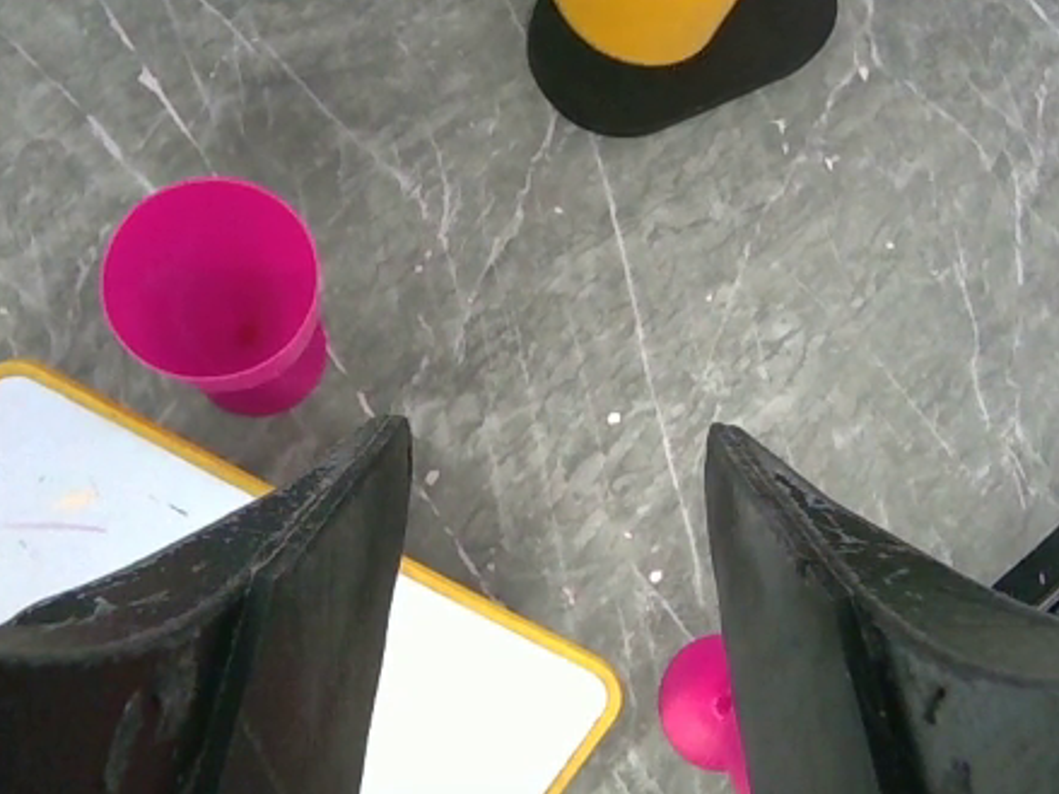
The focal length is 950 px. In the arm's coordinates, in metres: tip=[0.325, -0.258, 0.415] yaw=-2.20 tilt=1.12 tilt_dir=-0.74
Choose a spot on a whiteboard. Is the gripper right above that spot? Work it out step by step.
Whiteboard: at (61, 486)
Going straight down, the gripper lands at: (418, 514)
Gap right in the picture ≈ -0.155 m
Gap up in the picture ≈ 0.006 m
Picture right, in the arm's axes = (cos(yaw), sin(yaw)) = (cos(-2.20), sin(-2.20)) = (-0.589, -0.808)
Picture up, in the arm's axes = (-sin(yaw), cos(yaw)) = (0.808, -0.589)
Move = gap right * picture right + gap up * picture up = -0.155 * (-0.589, -0.808) + 0.006 * (0.808, -0.589) = (0.096, 0.122) m
Goal = tip + move = (0.325, -0.258) + (0.096, 0.122) = (0.421, -0.136) m
Distance to move = sqrt(0.096^2 + 0.122^2) = 0.155 m
Lined up (within 0.02 m)? 0.155 >= 0.02, so no
